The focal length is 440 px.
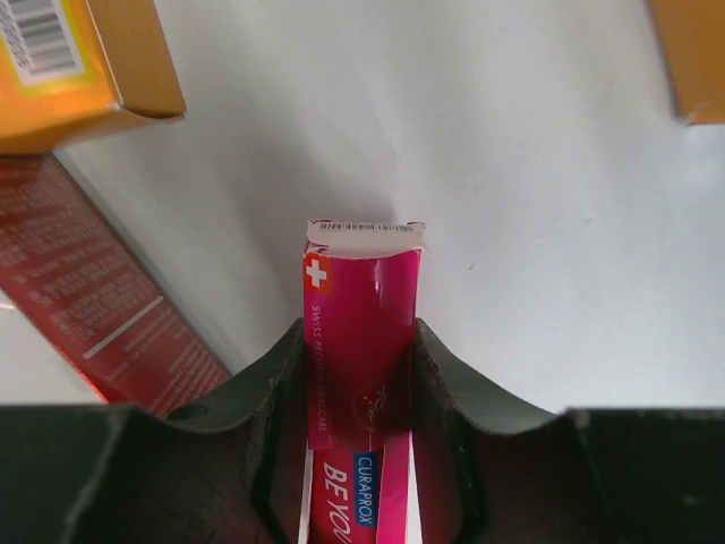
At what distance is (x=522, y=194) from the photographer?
160mm

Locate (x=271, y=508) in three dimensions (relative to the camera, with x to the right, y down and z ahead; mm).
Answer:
(-16, 38, 73)

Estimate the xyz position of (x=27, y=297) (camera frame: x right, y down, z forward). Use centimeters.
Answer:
(-8.9, 0.6, 11.5)

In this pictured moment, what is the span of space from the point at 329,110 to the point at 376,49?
0.98 inches

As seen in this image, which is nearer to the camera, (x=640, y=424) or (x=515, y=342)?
(x=640, y=424)

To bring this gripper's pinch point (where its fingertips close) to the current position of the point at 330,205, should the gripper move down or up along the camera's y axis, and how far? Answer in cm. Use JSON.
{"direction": "up", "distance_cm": 4.3}

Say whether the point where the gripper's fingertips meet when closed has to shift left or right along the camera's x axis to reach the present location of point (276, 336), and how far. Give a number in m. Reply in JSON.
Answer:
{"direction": "left", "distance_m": 0.034}

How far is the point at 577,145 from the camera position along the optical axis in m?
0.154

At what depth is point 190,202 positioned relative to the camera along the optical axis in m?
0.160

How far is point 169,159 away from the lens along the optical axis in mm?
156

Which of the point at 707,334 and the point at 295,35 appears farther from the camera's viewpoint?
the point at 707,334

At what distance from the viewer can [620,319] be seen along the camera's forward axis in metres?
0.175

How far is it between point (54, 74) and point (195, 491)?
0.114 m

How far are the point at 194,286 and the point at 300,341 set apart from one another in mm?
71

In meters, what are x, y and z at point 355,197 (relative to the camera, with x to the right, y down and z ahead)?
(-0.004, -0.028, 0.160)

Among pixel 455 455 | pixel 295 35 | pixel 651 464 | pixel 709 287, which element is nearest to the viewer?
pixel 651 464

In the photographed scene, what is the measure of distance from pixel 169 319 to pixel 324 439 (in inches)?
2.97

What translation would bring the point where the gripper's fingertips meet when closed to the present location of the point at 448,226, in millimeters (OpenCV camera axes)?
(32, -36, 14)

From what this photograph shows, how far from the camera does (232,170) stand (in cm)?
15.7

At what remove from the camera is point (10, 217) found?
12.3 centimetres

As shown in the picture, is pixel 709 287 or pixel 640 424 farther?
pixel 709 287

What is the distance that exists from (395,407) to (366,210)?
0.233ft

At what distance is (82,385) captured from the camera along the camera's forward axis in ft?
0.390

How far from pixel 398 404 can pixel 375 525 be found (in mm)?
46

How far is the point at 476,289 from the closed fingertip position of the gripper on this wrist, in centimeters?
5.1

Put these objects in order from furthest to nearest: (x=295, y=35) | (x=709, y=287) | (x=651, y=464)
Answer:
(x=709, y=287)
(x=295, y=35)
(x=651, y=464)

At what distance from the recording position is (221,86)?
0.149 m
